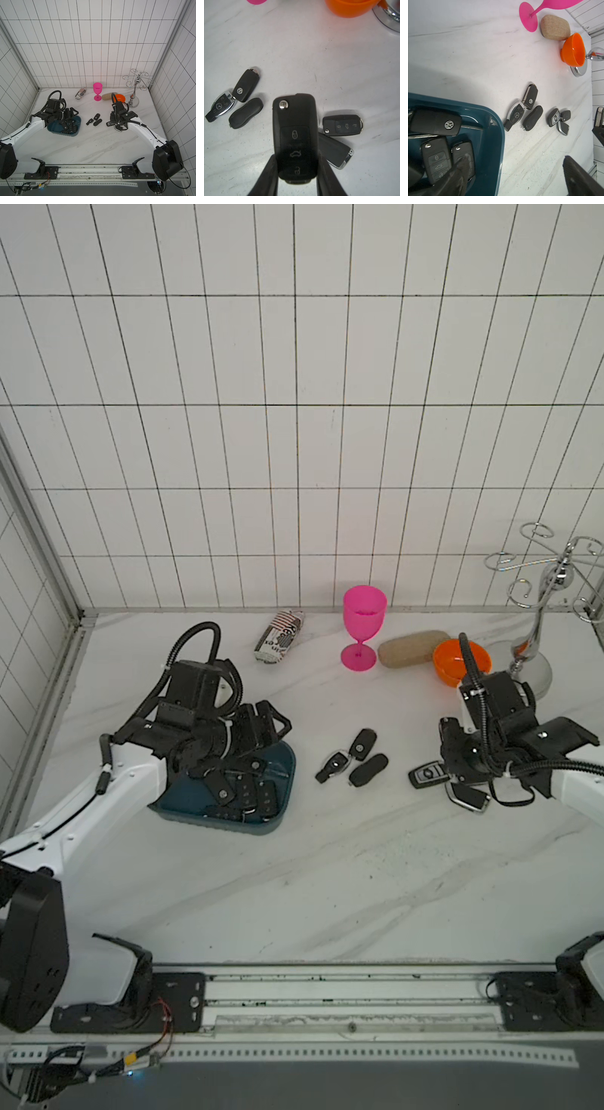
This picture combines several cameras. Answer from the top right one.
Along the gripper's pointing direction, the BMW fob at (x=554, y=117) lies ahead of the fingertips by 0.229 metres.
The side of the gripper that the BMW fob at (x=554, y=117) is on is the right.
